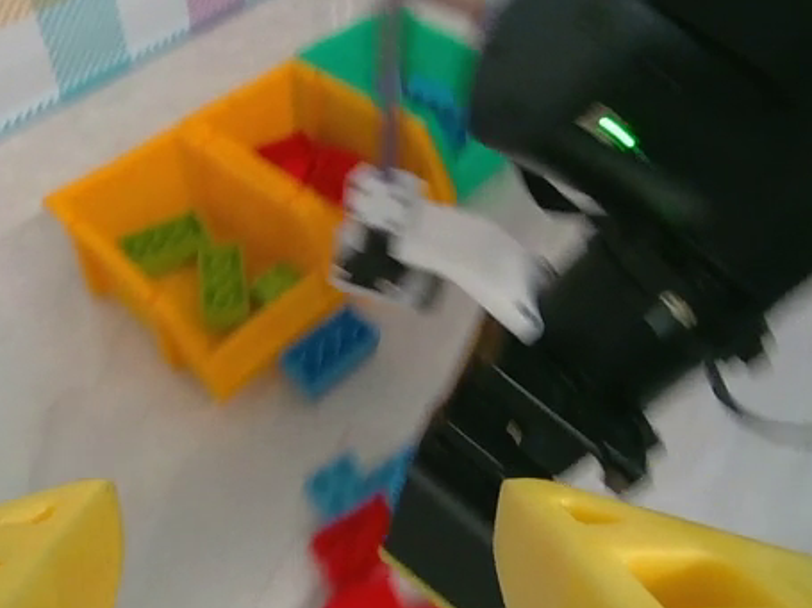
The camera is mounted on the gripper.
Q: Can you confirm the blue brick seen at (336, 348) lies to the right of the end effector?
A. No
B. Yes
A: B. Yes
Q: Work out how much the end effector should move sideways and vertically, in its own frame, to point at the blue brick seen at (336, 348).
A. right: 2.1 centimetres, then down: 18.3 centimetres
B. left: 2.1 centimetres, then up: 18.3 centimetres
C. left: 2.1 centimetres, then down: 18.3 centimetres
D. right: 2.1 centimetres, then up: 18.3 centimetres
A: A. right: 2.1 centimetres, then down: 18.3 centimetres
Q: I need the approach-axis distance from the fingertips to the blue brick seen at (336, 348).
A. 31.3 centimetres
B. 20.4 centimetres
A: A. 31.3 centimetres
